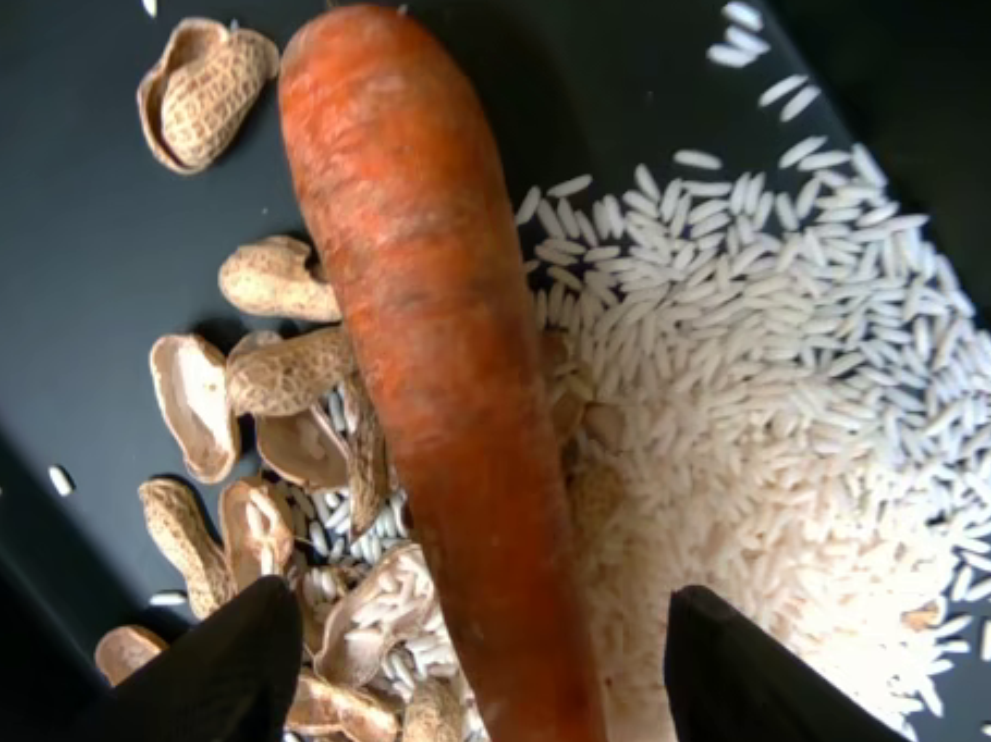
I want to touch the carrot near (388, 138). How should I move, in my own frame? 1.1 cm left, 5.9 cm up and 1.9 cm forward in the hand's frame.
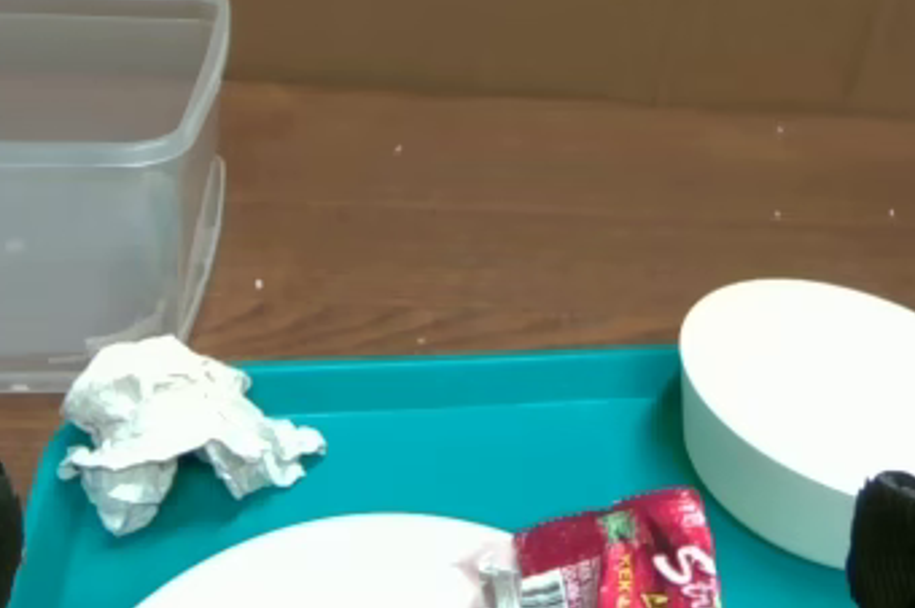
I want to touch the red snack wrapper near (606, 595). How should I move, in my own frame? 4.6 cm right, 12.7 cm down and 9.2 cm forward in the hand's frame.
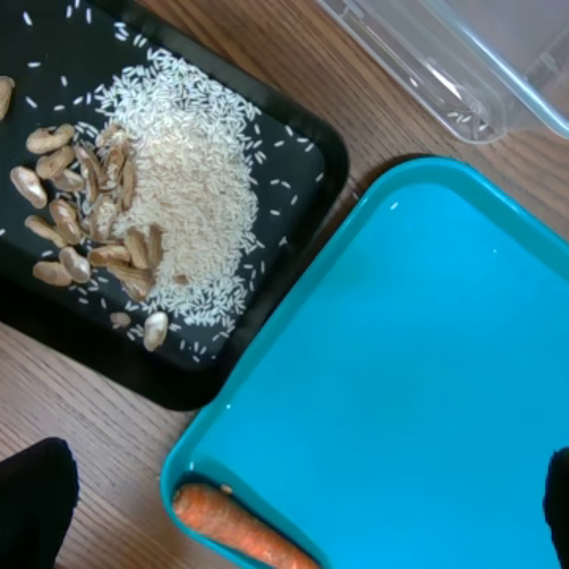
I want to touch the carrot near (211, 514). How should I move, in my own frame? 6.6 cm left, 20.8 cm down and 16.3 cm forward in the hand's frame.
